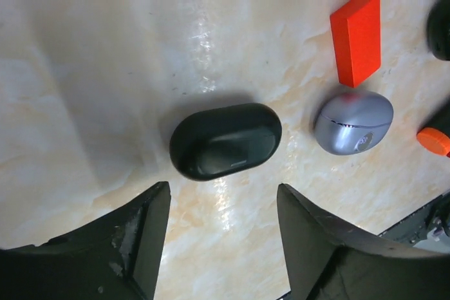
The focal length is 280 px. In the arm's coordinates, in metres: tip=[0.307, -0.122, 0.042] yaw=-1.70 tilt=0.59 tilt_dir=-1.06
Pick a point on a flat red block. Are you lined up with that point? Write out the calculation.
Flat red block: pixel (356, 40)
Where the gripper would land: (215, 183)
Offset right in the image ≈ 0.097 m
Offset up in the image ≈ 0.068 m
Image right, in the arm's axes = (cos(yaw), sin(yaw)) = (cos(-1.70), sin(-1.70)) = (-0.129, -0.992)
Image up, in the arm's axes = (-sin(yaw), cos(yaw)) = (0.992, -0.129)
Move = offset right × image right + offset up × image up = 0.097 × (-0.129, -0.992) + 0.068 × (0.992, -0.129) = (0.055, -0.105) m
Target = tip + move = (0.307, -0.122) + (0.055, -0.105) = (0.362, -0.227) m
Length of the move = √(0.055² + (-0.105)²) = 0.119 m
Lined up (within 0.02 m)? 0.119 ≥ 0.02, so no
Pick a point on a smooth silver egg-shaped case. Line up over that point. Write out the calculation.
Smooth silver egg-shaped case: pixel (353, 122)
Where the gripper would land: (215, 183)
Offset right in the image ≈ 0.101 m
Offset up in the image ≈ 0.018 m
Image right, in the arm's axes = (cos(yaw), sin(yaw)) = (cos(-1.70), sin(-1.70)) = (-0.129, -0.992)
Image up, in the arm's axes = (-sin(yaw), cos(yaw)) = (0.992, -0.129)
Move = offset right × image right + offset up × image up = 0.101 × (-0.129, -0.992) + 0.018 × (0.992, -0.129) = (0.005, -0.103) m
Target = tip + move = (0.307, -0.122) + (0.005, -0.103) = (0.312, -0.225) m
Length of the move = √(0.005² + (-0.103)²) = 0.103 m
Lined up to begin with (within 0.02 m)? 0.103 ≥ 0.02, so no
